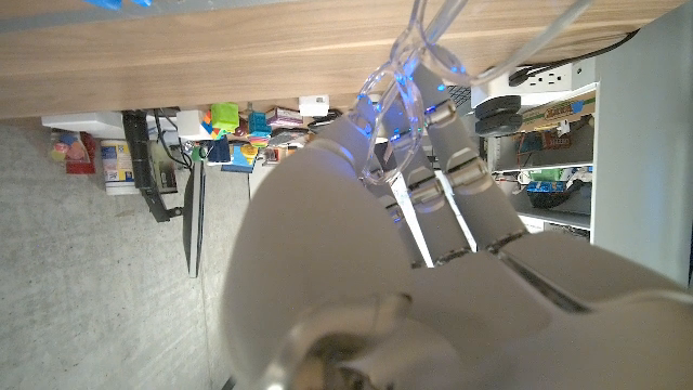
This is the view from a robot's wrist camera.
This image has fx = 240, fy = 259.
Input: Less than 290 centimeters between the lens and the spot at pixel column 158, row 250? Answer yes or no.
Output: Yes
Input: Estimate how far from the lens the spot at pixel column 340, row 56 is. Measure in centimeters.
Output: ~37 centimeters
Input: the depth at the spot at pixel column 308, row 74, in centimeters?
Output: ~41 centimeters
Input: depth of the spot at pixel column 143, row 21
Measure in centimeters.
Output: ~27 centimeters
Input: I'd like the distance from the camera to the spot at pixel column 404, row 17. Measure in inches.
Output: ~11 inches
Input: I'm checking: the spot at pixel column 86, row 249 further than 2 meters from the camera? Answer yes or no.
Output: No
